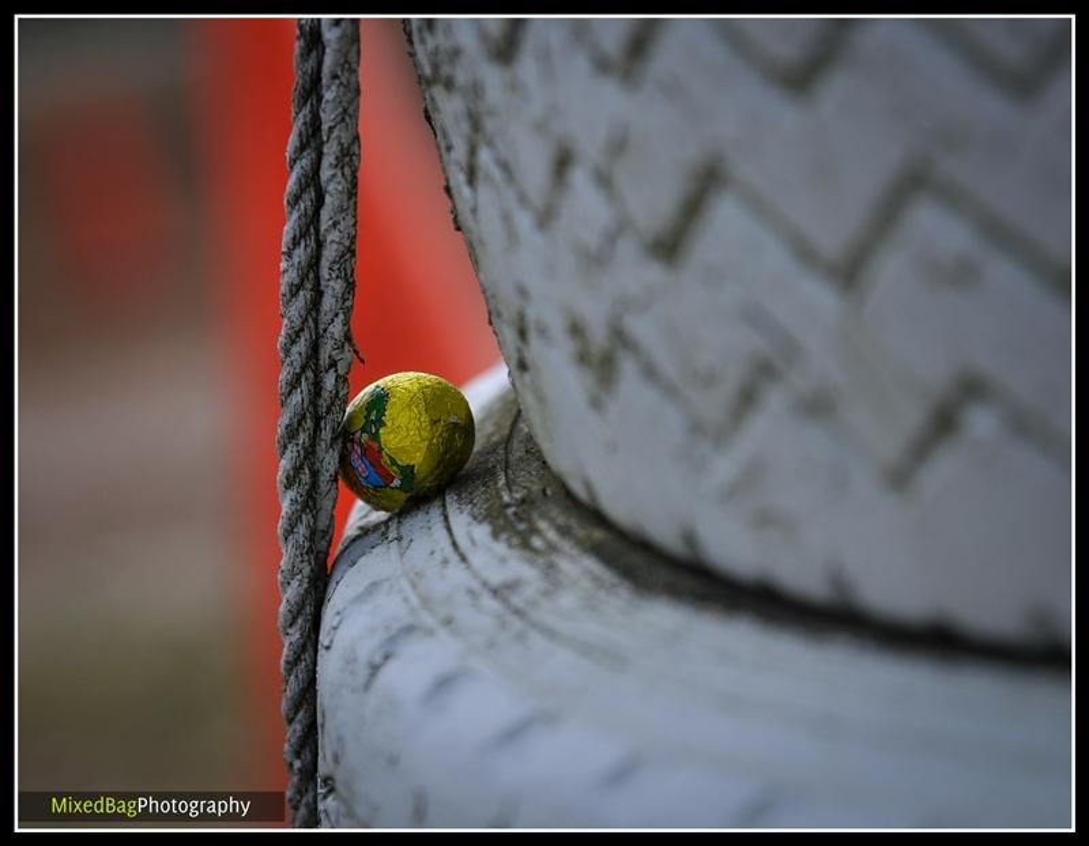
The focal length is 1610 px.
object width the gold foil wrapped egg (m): 0.030
